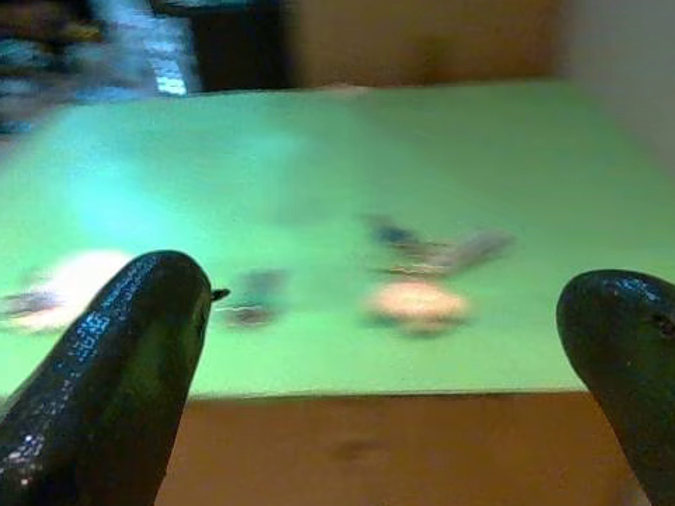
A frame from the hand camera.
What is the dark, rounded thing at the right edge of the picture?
A black gripper finger
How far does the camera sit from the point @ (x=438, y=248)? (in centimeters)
Roughly 37.8 centimetres
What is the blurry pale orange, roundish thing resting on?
The green surface
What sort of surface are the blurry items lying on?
They are lying on a flat, bright green surface that looks like a tabletop or mat.
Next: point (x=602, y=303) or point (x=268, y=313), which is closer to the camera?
Point (x=602, y=303)
